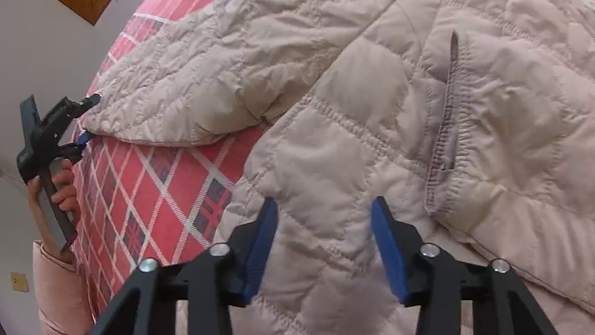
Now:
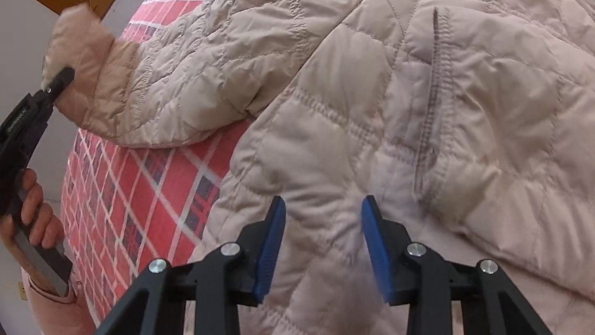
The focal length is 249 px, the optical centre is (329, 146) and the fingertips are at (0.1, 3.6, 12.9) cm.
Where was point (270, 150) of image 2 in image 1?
[285, 157]
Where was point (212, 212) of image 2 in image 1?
[224, 216]
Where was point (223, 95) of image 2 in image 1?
[240, 101]
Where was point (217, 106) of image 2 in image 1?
[234, 111]
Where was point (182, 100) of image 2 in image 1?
[194, 102]
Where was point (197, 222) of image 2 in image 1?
[206, 224]
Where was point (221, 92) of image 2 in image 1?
[238, 98]
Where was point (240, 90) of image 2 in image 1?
[257, 97]
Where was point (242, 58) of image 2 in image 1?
[261, 65]
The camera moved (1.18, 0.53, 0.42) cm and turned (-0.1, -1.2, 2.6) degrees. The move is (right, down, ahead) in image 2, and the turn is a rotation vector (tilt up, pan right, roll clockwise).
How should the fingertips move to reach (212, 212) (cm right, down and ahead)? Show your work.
Match in image 1: (224, 216)
Lens distortion: too large to triangulate
Depth ≈ 13.9 cm
Right of the camera ≈ -7.3 cm
Down from the camera ≈ 4.2 cm
Offset = (right, down, depth) - fingertips = (-7.3, 4.2, 13.9) - (0.1, 3.6, 12.9) = (-7.4, 0.6, 1.0) cm
If I closed now, would that point be between the fingertips? no
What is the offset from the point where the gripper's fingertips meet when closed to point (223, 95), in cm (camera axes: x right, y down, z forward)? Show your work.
Match in image 1: (240, 101)
Lens distortion: too large to triangulate
Depth ≈ 14.0 cm
Right of the camera ≈ -6.4 cm
Down from the camera ≈ -3.1 cm
Offset = (right, down, depth) - fingertips = (-6.4, -3.1, 14.0) - (0.1, 3.6, 12.9) = (-6.5, -6.7, 1.1) cm
If I closed now, would that point be between the fingertips? no
